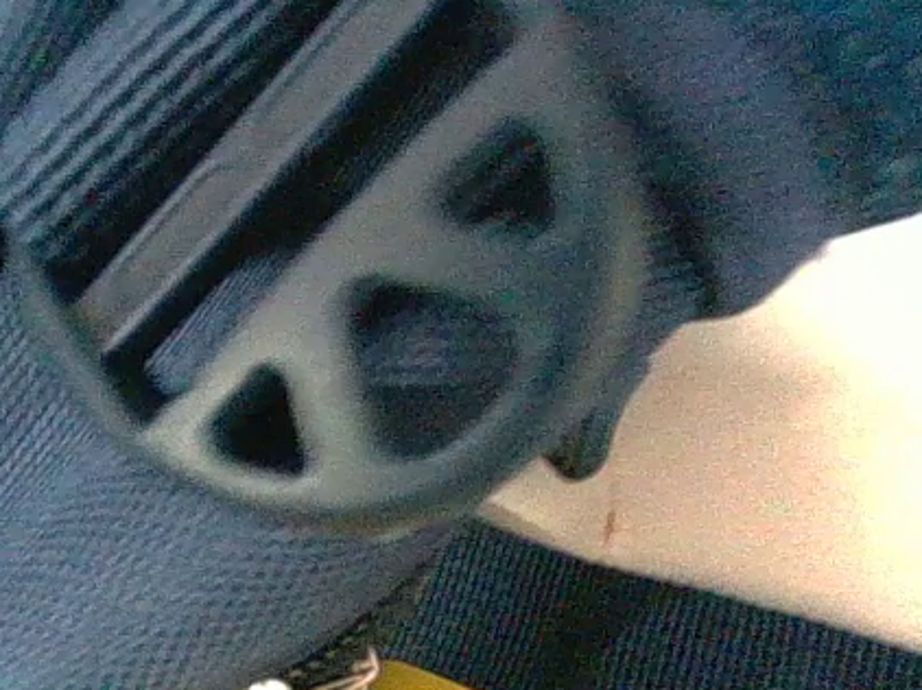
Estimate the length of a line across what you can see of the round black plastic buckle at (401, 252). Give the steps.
True size ~ 2.6 cm
Edge pixels: (248, 109), (577, 416)
Size in the image = sqrt((577 - 248)**2 + (416 - 109)**2) = 450 px
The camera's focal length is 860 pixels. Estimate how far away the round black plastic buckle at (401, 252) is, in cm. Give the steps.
Distance = focal length * true size / size in the image = 860 * 2.6 / 450 = 5.0 cm
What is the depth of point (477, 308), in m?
0.048
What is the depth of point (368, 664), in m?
0.070
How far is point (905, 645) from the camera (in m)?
0.101
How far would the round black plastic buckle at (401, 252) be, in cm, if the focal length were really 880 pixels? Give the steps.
Distance = focal length * true size / size in the image = 880 * 2.6 / 450 = 5.1 cm
